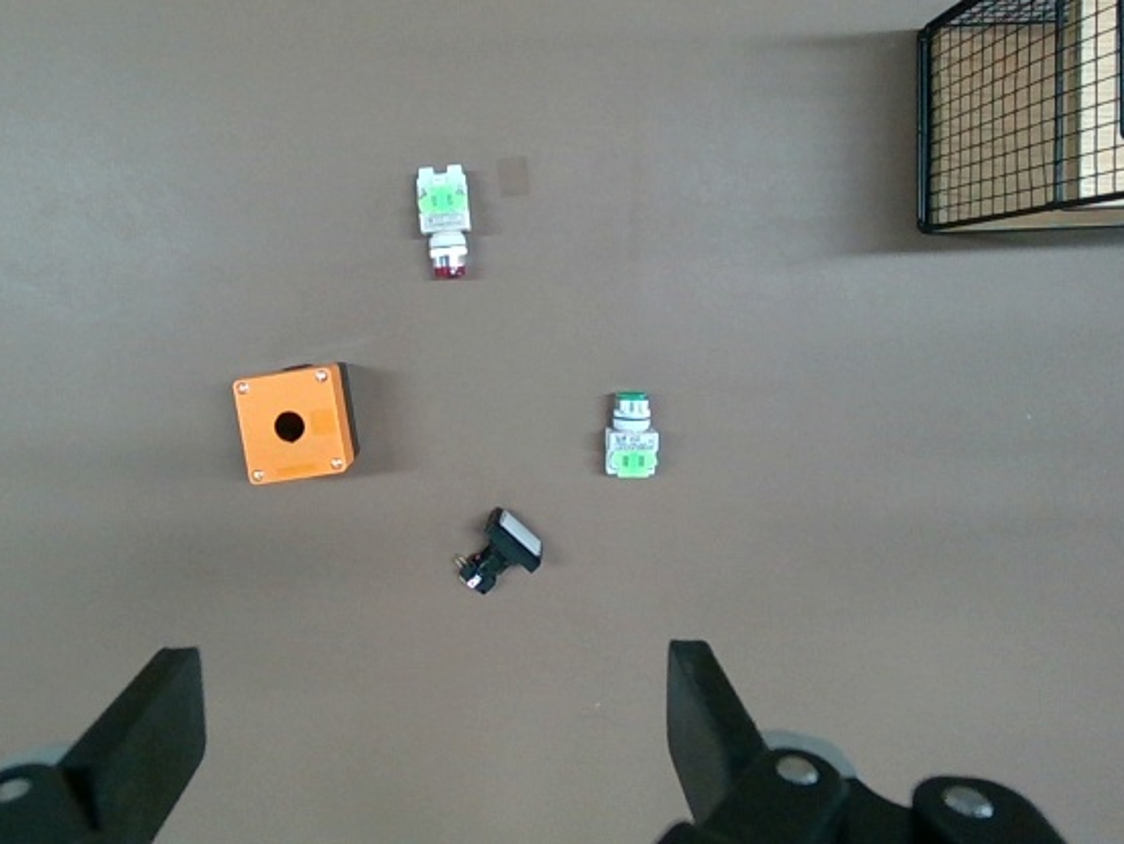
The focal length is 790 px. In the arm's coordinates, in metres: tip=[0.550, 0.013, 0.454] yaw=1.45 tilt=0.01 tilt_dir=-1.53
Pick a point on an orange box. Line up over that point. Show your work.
Orange box: at (295, 411)
Spot straight below the gripper: (482, 391)
Error right in the picture ≈ -0.132 m
Error up in the picture ≈ -0.005 m
Picture right, in the arm's axes = (cos(yaw), sin(yaw)) = (cos(1.45), sin(1.45)) = (0.121, 0.993)
Picture up, in the arm's axes = (-sin(yaw), cos(yaw)) = (-0.993, 0.121)
Move = error right × picture right + error up × picture up = -0.132 × (0.121, 0.993) + (-0.005) × (-0.993, 0.121) = (-0.011, -0.132) m
Goal = tip + move = (0.550, 0.013) + (-0.011, -0.132) = (0.539, -0.119) m
Distance to move = √((-0.011)² + (-0.132)²) = 0.132 m
Already lined up (within 0.02 m)? 0.132 ≥ 0.02, so no
